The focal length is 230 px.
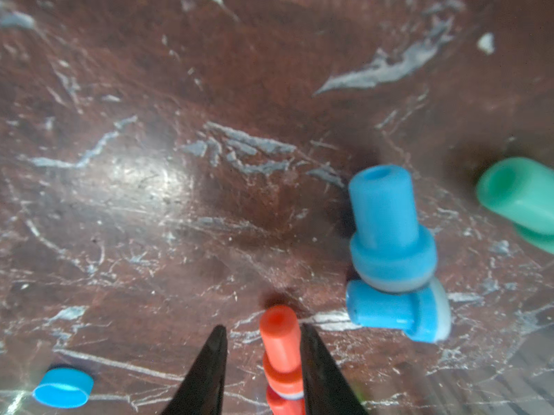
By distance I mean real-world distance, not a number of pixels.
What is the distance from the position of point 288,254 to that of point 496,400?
0.835ft

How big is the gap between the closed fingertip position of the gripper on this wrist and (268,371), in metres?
0.026

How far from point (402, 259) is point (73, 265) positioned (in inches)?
4.80

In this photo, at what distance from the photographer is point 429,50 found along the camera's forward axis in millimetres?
67

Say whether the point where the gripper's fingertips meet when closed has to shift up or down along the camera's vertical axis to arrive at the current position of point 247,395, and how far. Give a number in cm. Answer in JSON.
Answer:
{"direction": "down", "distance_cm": 7.3}

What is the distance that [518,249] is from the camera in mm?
115

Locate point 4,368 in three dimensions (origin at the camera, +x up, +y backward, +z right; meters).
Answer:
(-0.081, -0.118, -0.148)

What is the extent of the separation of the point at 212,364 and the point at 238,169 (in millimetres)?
58

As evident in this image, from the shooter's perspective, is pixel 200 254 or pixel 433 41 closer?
pixel 433 41

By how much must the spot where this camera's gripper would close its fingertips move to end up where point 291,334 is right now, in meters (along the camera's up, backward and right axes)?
(-0.002, -0.007, 0.011)

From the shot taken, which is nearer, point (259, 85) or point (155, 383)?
point (259, 85)

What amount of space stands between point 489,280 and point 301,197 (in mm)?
113

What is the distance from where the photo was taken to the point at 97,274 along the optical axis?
93 millimetres

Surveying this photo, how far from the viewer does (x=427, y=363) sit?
16.6cm

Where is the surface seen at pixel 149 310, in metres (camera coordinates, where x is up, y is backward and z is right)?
(-0.046, -0.108, -0.061)

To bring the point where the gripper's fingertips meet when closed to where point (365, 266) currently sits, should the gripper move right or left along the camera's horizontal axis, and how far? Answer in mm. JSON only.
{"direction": "right", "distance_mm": 35}

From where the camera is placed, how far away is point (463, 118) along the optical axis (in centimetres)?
7.9

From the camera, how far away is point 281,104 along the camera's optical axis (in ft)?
0.227

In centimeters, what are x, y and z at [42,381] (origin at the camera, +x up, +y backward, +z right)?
(-8.9, -12.1, -12.9)

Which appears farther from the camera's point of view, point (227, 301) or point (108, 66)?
point (227, 301)

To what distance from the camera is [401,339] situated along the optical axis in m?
0.146

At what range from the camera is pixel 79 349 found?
0.117 m

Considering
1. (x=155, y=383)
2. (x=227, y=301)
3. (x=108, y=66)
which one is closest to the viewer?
(x=108, y=66)

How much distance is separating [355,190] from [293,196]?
2.1 centimetres

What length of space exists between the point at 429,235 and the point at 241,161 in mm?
66

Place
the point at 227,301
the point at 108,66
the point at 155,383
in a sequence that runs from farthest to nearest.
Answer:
1. the point at 155,383
2. the point at 227,301
3. the point at 108,66

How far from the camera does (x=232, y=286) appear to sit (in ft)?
0.348
